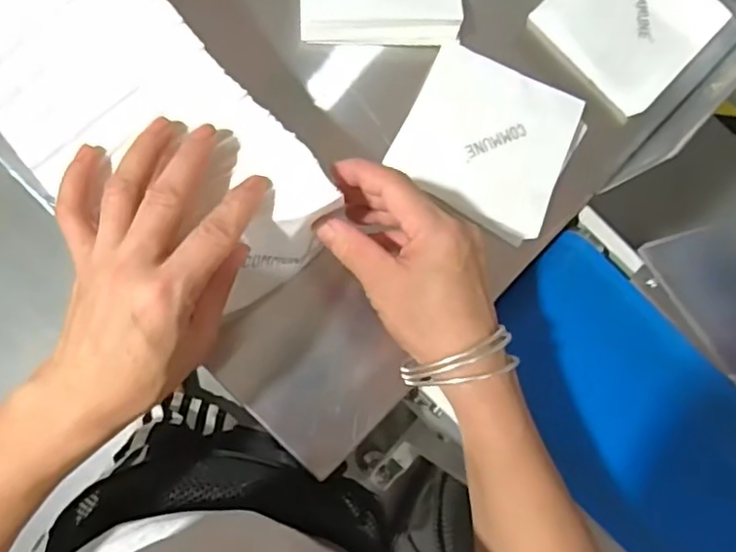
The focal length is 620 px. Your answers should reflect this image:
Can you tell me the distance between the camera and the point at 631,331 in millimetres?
485

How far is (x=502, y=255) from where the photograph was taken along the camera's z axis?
18.85 inches

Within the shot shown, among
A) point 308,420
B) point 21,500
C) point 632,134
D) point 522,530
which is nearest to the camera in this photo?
point 21,500

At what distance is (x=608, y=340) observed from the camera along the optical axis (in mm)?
485

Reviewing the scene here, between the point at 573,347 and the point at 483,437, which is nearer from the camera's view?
the point at 483,437

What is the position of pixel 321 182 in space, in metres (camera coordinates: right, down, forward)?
(-0.025, -0.051, 0.340)

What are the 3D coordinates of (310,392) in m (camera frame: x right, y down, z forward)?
(-0.042, 0.084, 0.447)

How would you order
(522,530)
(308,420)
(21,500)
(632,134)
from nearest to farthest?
(21,500)
(522,530)
(308,420)
(632,134)

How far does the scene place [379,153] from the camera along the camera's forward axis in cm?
47.1

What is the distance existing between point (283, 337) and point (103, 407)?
0.233 metres

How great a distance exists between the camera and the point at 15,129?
0.323m

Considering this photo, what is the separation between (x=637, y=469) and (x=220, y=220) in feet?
1.229

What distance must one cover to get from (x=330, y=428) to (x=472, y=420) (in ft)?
0.455

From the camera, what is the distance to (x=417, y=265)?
0.333 meters

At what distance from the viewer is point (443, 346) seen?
1.086ft

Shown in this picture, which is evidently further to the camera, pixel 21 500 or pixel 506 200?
pixel 506 200

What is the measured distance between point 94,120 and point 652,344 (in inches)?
16.52

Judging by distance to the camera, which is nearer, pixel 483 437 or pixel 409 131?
pixel 483 437

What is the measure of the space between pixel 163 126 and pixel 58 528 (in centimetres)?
27.9

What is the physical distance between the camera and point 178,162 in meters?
0.309

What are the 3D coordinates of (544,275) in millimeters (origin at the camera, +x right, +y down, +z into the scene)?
(137, 0, 487)

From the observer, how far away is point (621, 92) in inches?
19.68

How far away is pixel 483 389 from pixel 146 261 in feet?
0.599
